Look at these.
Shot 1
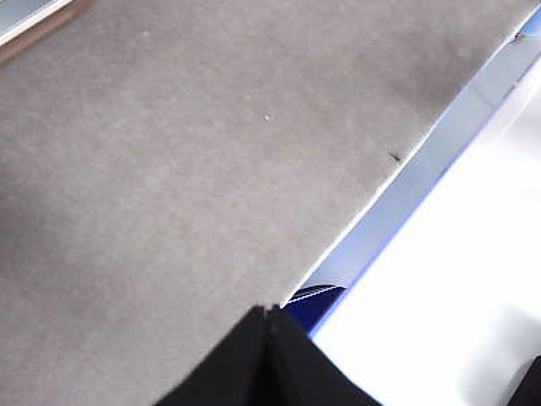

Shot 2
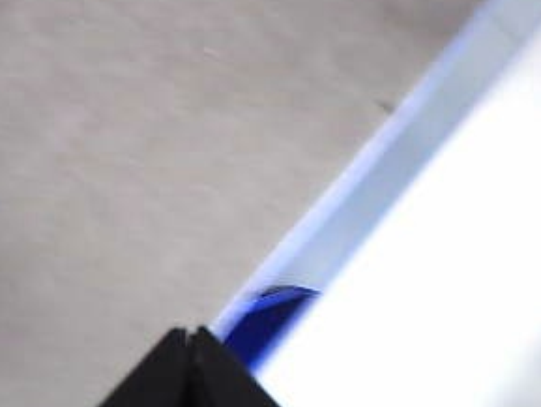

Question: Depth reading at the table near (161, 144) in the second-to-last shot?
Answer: 16.3in

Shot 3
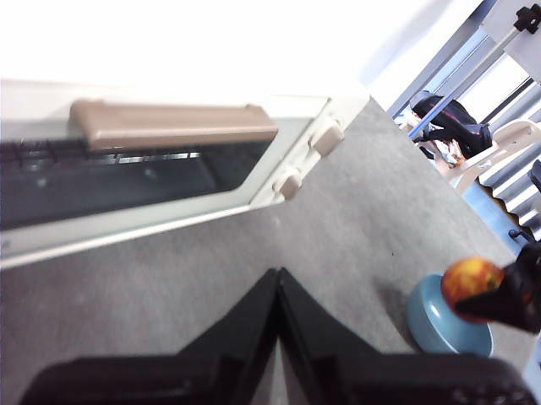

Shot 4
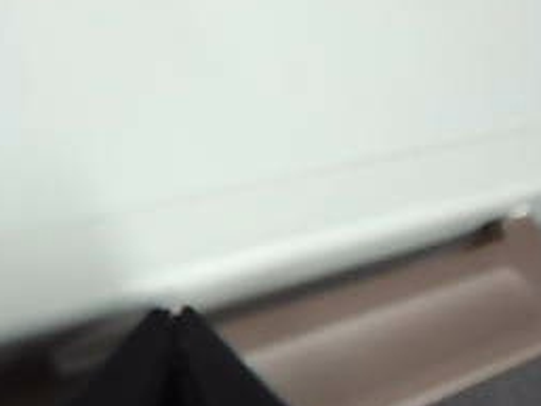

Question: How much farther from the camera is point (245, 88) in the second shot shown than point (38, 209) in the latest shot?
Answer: 12.0in

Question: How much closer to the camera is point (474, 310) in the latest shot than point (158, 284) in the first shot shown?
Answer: 7.7in

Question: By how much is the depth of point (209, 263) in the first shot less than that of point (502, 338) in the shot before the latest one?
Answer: 8.6in

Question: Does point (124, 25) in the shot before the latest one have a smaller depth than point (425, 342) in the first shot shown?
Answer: Yes

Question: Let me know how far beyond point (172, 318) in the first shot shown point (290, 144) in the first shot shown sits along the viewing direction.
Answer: 2.4in

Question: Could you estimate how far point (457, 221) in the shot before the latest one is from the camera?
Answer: 31.2in

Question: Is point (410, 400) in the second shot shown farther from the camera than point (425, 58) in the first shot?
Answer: No

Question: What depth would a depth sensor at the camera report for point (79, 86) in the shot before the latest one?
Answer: 7.6in

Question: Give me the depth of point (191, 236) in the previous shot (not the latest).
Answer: 16.9in

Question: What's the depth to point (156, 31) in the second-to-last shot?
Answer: 10.1in

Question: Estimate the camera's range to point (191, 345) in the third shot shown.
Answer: 3.2in

